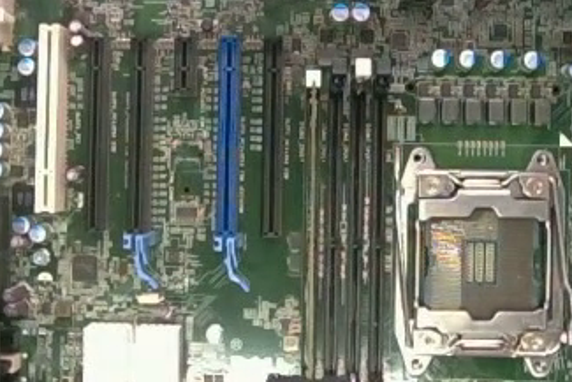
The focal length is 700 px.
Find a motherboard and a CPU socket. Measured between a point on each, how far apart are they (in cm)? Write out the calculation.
Motherboard: pixel (307, 164), depth ~ 32.0 cm
CPU socket: pixel (483, 291), depth ~ 31.3 cm
Offset in the image plane ~ 9.8 cm
Depth offset = 32.0 - 31.3 = 0.7 cm
Straight-line distance = sqrt(offset in the image plane**2 + depth offset**2) = sqrt(9.8**2 + 0.7**2) = 9.8 cm
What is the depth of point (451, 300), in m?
0.314
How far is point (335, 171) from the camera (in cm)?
31.7
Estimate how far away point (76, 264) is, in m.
0.325
